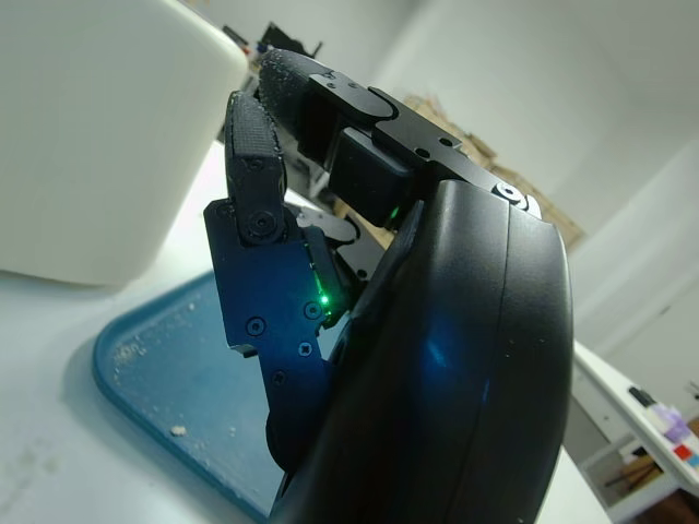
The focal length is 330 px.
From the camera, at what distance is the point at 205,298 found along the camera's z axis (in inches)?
8.31

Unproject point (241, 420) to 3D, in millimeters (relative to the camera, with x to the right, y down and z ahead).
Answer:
(-48, 81, 161)

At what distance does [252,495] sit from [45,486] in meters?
0.074

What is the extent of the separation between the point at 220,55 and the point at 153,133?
0.043m

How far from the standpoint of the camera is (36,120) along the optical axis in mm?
119

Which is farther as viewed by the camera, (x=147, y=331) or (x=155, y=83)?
(x=147, y=331)

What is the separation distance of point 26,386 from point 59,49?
0.122 metres

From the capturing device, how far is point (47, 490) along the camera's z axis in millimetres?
101

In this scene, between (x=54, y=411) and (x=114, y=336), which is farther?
(x=114, y=336)

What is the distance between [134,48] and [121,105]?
0.072 feet

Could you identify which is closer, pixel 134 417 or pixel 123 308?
pixel 134 417

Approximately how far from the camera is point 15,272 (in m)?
0.149

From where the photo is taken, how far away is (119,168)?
0.142 metres

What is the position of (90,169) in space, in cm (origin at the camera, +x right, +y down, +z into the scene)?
(-10.4, -3.6, 13.7)

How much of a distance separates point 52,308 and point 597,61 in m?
3.497

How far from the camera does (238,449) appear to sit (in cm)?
15.0

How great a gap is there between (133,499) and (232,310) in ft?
0.314

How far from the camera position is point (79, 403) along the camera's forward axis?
0.412 ft

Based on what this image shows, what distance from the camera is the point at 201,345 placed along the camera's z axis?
18.1 cm

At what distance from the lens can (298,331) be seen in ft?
0.238

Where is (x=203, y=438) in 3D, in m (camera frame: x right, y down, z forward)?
(-0.059, 0.080, 0.143)
